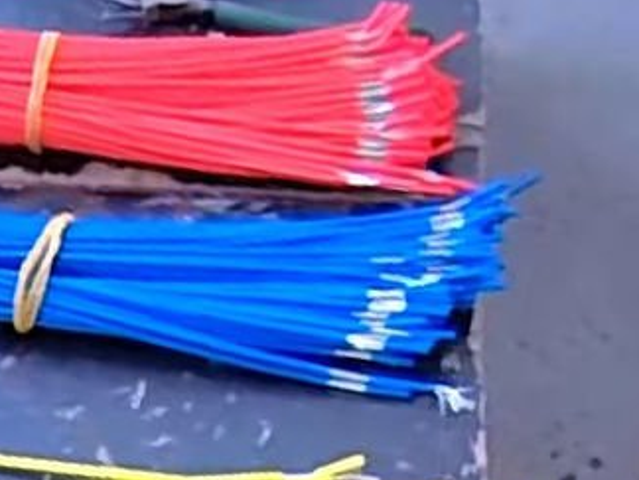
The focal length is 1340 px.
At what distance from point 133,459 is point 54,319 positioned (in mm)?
64

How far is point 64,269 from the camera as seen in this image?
46.5cm

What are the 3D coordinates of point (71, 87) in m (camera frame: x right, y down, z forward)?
(-0.099, -0.061, 0.528)

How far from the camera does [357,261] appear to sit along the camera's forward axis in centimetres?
46.6

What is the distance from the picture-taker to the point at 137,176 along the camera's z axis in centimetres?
52.8

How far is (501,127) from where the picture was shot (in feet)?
4.34

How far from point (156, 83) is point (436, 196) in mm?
120

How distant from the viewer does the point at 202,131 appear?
0.52 metres

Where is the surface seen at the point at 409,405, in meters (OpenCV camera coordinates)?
(0.028, 0.053, 0.438)

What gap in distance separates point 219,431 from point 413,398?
63mm

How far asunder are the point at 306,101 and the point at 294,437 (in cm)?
15.0

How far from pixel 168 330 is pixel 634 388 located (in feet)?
2.64

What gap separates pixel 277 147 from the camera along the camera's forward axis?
0.52 meters

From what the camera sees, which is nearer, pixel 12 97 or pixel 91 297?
pixel 91 297

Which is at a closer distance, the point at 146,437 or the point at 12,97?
the point at 146,437

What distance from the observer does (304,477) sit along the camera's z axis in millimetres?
410

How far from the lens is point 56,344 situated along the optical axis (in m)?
0.46

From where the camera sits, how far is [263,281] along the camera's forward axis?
0.46m

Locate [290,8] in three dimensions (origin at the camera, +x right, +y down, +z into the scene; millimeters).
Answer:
(-13, -106, 618)

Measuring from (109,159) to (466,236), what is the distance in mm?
147
